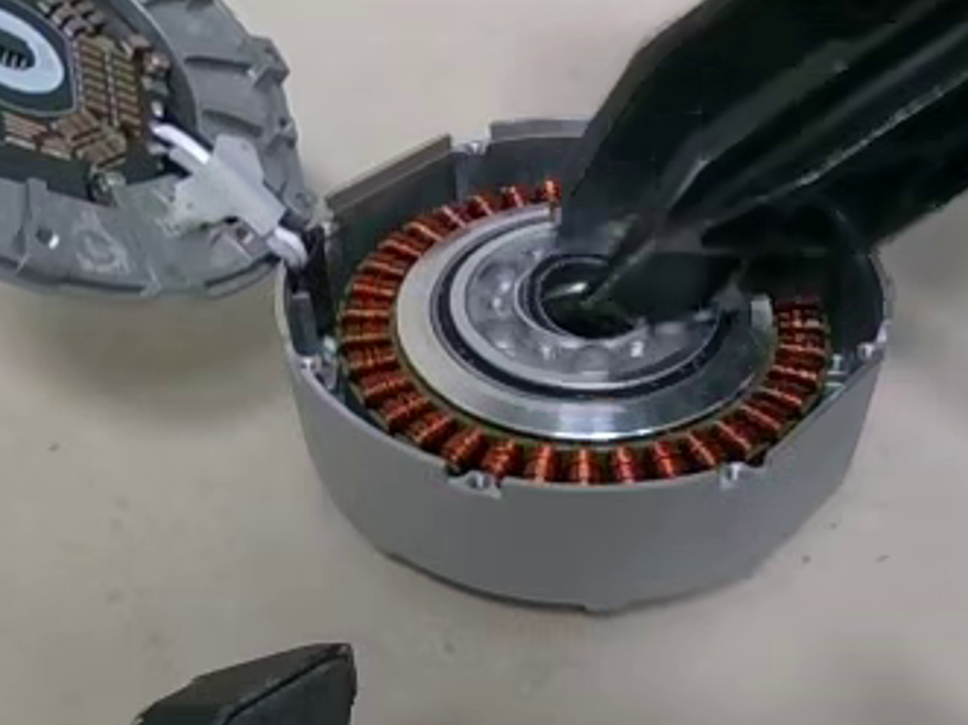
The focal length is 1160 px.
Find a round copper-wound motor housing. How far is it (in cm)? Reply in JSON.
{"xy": [533, 463], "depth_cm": 15.5}
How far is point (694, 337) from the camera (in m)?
0.171
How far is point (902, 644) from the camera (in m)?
0.166
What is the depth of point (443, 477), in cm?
14.9
